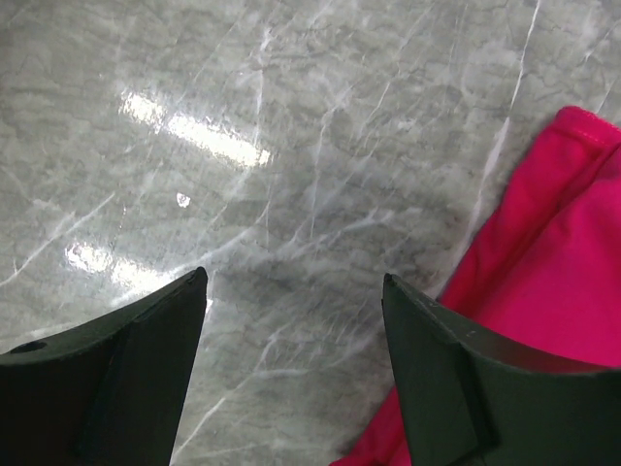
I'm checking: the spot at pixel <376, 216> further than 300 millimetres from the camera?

Nope

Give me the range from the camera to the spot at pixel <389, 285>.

141 millimetres

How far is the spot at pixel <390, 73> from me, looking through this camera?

190 millimetres

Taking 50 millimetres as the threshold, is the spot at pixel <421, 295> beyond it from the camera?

Yep

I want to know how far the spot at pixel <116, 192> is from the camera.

188 millimetres

